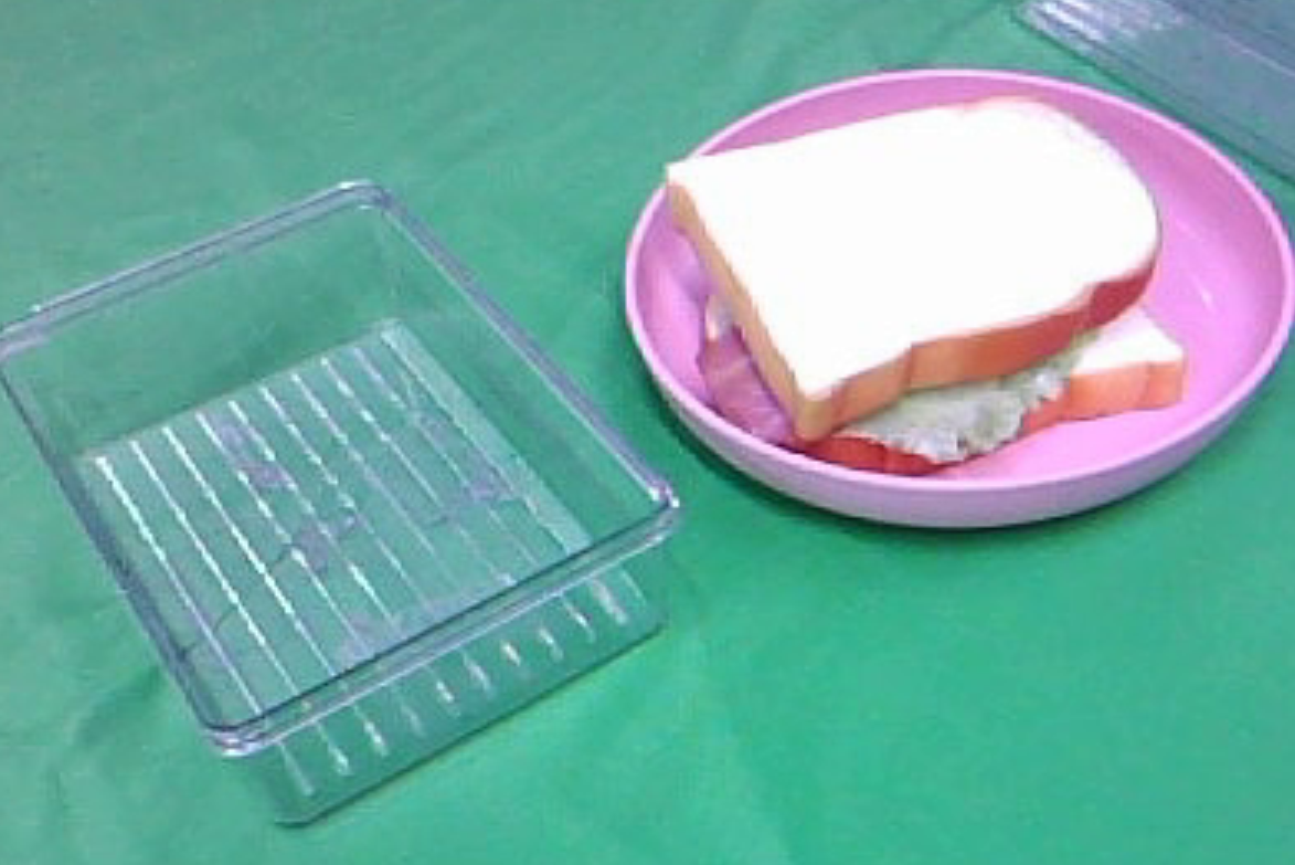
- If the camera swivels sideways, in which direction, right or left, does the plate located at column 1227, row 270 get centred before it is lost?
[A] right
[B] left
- A
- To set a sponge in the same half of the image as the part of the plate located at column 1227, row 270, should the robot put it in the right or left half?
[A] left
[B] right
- B
